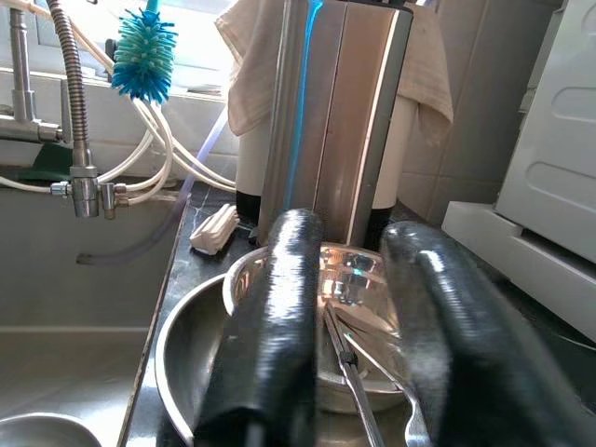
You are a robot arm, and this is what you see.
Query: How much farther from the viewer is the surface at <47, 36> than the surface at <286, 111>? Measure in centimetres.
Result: 18.3 centimeters
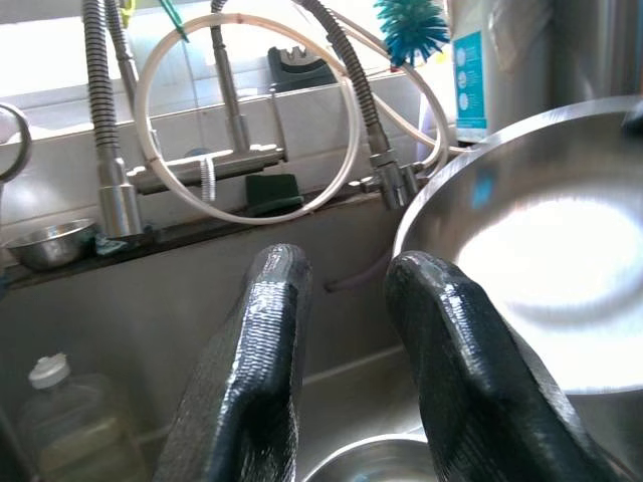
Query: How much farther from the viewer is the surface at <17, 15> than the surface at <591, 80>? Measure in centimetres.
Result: 5.4 centimeters
